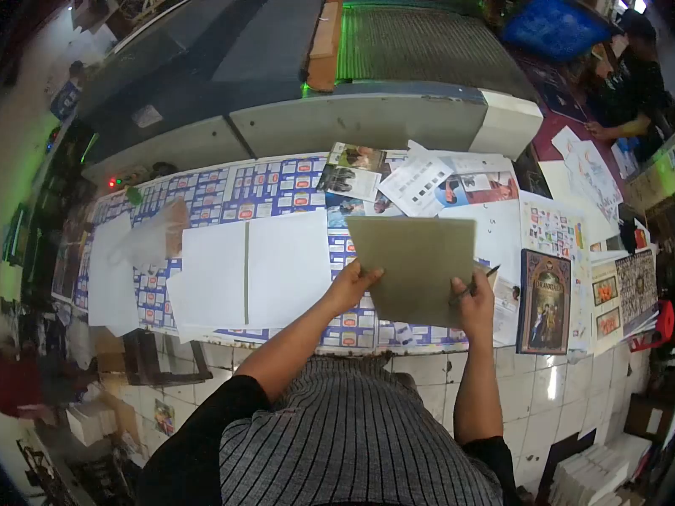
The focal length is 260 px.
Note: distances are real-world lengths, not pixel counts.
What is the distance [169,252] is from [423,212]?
2.568ft

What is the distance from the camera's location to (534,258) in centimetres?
58.6

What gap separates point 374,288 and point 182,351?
1.481 metres

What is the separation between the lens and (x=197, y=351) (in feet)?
4.010

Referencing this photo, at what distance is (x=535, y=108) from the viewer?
1.856 feet

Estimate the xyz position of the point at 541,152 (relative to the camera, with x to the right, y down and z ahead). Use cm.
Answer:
(76.3, -37.9, 69.4)

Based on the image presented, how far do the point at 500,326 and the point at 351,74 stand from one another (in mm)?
893

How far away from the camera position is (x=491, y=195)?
0.684m

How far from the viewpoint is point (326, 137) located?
2.578 feet

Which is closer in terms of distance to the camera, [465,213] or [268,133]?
[465,213]

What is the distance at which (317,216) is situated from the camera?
2.390 ft

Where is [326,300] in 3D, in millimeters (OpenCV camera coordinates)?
(-19, 86, 460)

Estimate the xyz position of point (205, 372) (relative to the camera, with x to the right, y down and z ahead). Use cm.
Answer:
(-77.4, 69.5, 126.3)

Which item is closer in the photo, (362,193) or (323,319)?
(323,319)

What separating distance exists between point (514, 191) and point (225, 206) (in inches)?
36.93

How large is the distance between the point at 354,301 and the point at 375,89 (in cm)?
60.2

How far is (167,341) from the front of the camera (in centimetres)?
142.7

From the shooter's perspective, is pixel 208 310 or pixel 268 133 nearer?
pixel 208 310

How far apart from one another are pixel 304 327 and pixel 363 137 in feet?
2.042

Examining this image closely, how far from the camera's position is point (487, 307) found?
368mm

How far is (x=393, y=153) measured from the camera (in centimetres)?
76.2
